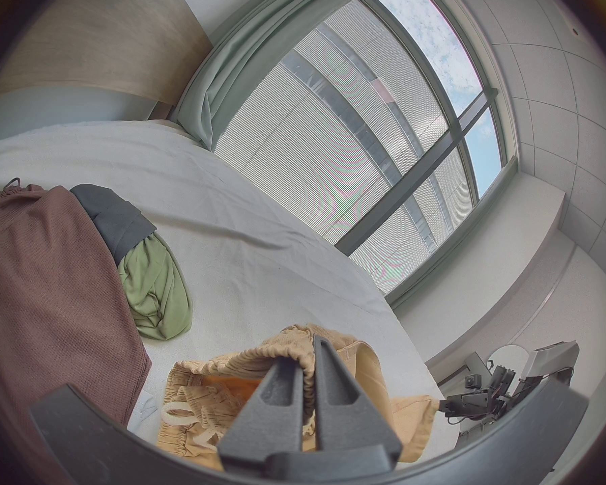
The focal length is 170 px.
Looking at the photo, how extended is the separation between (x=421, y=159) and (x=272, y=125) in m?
1.300

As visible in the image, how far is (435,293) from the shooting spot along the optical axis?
164.8 centimetres

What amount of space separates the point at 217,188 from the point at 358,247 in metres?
1.266

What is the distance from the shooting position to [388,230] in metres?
1.507

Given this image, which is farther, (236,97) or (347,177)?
(347,177)

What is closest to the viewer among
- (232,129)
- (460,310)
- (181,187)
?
(181,187)

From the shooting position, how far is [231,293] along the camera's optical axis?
0.304m

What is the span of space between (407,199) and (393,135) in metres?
0.561

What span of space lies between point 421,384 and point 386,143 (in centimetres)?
156.5

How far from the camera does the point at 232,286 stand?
31.9 cm

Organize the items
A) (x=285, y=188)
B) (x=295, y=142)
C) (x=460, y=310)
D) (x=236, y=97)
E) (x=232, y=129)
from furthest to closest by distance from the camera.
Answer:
(x=460, y=310) > (x=285, y=188) > (x=295, y=142) > (x=232, y=129) > (x=236, y=97)

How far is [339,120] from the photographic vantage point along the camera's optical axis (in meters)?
1.028

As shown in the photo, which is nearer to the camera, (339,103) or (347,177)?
(339,103)

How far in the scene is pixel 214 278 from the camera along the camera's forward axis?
0.982ft

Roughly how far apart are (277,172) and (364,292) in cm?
94.9

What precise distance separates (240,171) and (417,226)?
5.487 ft

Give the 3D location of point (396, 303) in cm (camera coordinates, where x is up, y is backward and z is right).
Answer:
(-71.7, -185.9, 110.7)

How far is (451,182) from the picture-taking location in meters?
1.402

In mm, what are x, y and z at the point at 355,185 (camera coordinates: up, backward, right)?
(457, -1330, 421)

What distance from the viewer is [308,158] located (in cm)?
112.9

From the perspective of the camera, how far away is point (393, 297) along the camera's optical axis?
1846 mm

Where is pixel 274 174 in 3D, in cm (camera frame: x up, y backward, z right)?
(45.8, -113.3, -19.1)

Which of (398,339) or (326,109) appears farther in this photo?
(326,109)
